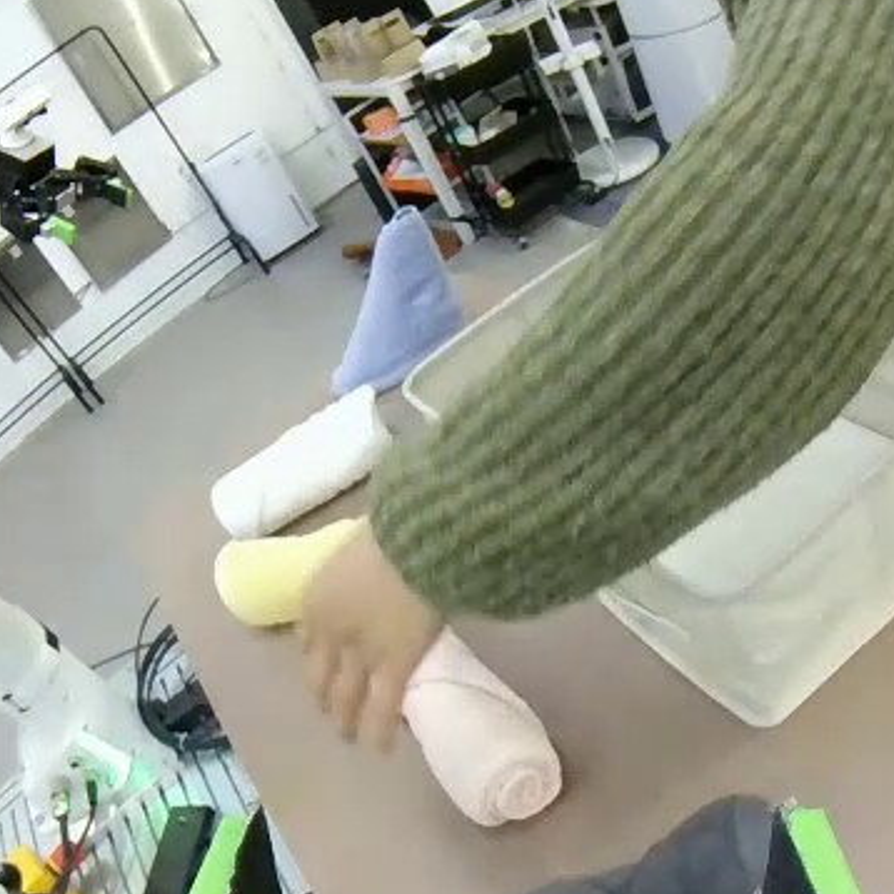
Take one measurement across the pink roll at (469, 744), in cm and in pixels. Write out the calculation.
True span ≈ 8.1 cm
Opposite edges: (436, 778), (517, 697)
Span in pixels = √((517 - 436)² + (778 - 697)²) = 115 px
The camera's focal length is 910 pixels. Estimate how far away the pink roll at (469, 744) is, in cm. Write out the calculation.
Depth = focal length · true span / span in pixels = 910 · 8.1 / 115 = 64.1 cm
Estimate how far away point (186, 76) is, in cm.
364.9
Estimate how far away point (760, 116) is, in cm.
31.7
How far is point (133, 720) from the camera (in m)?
1.072
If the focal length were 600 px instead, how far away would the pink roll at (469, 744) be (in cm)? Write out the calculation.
Depth = focal length · true span / span in pixels = 600 · 8.1 / 115 = 42.3 cm
